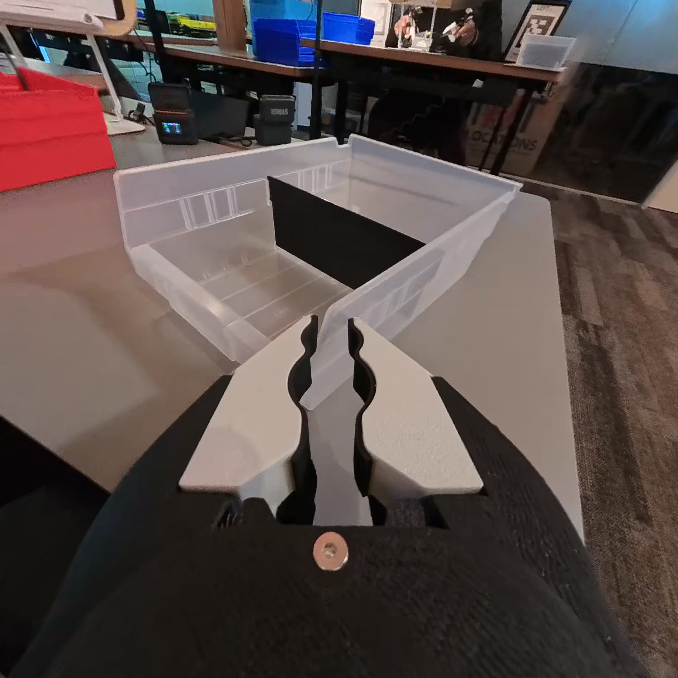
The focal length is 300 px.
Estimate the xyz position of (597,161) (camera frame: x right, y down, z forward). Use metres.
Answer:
(2.550, -1.745, 3.014)

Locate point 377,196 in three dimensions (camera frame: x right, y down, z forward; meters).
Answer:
(0.047, -0.174, 0.367)

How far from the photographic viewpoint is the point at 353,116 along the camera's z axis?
2.877 m

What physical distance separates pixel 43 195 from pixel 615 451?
159.6cm

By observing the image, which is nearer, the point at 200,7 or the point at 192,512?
the point at 192,512

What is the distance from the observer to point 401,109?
1.660m

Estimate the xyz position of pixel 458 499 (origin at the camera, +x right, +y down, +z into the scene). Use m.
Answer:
(0.025, 0.033, 0.062)

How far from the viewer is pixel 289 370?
9.8 centimetres

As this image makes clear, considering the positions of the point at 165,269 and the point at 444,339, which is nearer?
the point at 165,269

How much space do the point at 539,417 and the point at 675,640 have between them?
101.6cm

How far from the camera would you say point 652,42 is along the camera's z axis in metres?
2.458

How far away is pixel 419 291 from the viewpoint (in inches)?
9.27

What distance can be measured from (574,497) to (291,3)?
2614 mm

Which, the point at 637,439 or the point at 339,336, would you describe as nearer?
the point at 339,336

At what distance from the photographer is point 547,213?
1.763 feet

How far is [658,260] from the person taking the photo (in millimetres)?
2182

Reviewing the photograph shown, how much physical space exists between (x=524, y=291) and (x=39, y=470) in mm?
451

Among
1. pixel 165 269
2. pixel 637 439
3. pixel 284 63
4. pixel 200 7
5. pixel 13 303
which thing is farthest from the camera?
pixel 200 7

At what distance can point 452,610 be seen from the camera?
4.3 centimetres

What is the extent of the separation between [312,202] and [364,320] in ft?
0.481

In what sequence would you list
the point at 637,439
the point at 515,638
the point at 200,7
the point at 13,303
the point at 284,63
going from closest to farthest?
the point at 515,638 → the point at 13,303 → the point at 637,439 → the point at 284,63 → the point at 200,7

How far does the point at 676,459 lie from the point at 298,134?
328.3 centimetres

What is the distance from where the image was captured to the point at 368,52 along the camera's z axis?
1412mm
